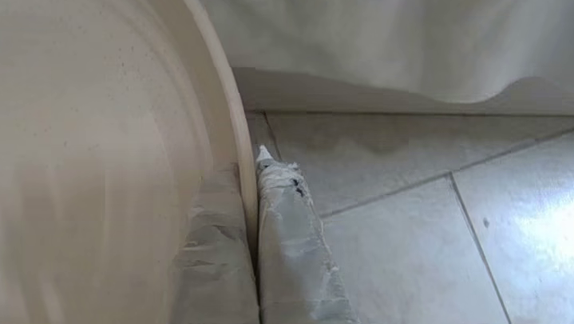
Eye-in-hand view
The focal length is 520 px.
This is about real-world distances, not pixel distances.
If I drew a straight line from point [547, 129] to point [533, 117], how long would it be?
roughly 20mm
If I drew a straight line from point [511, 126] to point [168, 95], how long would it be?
roughly 572mm
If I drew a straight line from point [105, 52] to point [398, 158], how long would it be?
roughly 537mm
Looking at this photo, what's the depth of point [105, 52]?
roughly 155mm
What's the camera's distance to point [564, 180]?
roughly 628mm
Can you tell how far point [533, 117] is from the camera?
roughly 640mm
